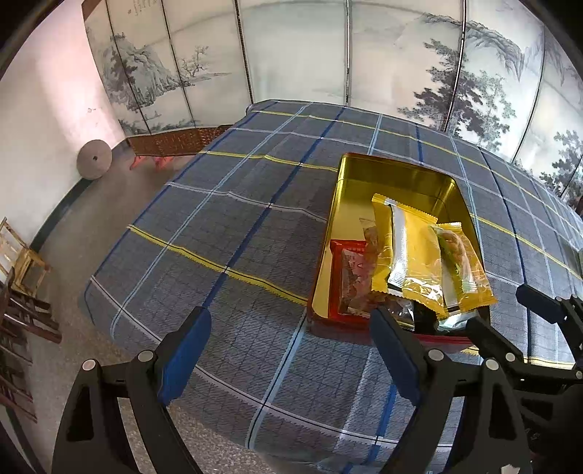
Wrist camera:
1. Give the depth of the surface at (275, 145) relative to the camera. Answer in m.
0.402
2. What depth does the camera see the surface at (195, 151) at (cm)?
145.8
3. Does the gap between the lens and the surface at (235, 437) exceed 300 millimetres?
no
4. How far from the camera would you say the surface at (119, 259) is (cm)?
26.3
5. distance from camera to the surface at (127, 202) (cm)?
140.7
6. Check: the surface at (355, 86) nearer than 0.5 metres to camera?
no
